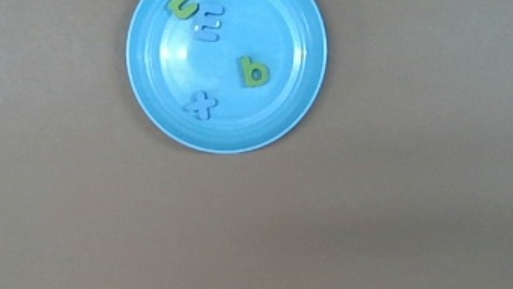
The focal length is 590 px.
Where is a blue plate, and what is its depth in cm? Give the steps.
Pixel: (285, 20)
Edges: (127, 52), (327, 52)
Size in pixels = 327 - 127 = 200 px
Real size ~ 20.0 cm
Depth = focal length * real size / size in pixels = 590 * 20.0 / 200 = 59.0 cm
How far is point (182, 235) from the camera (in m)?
0.64
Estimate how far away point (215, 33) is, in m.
0.60
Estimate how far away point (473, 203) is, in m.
0.62
